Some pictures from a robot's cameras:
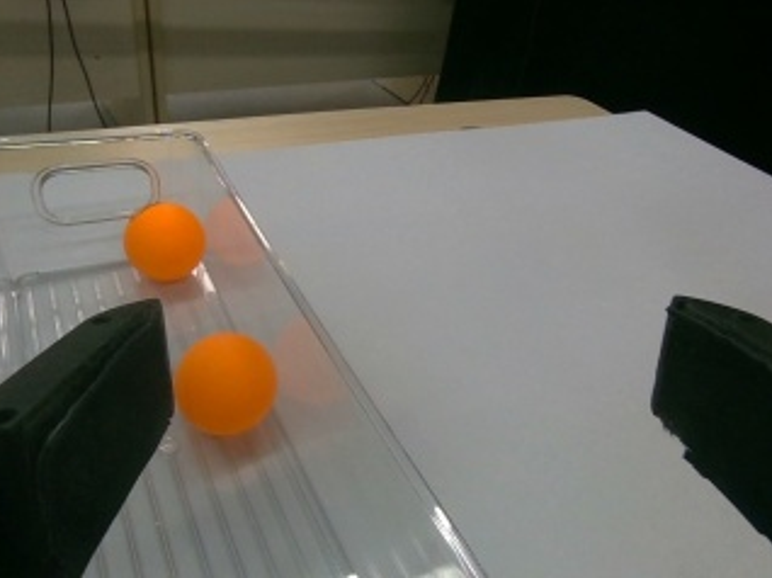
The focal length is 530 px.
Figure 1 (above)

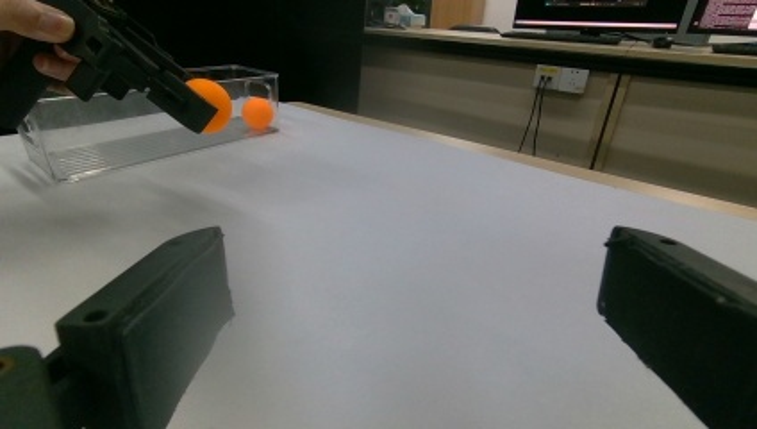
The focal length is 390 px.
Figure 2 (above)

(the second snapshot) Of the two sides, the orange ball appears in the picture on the left.
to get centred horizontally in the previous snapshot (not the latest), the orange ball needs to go right.
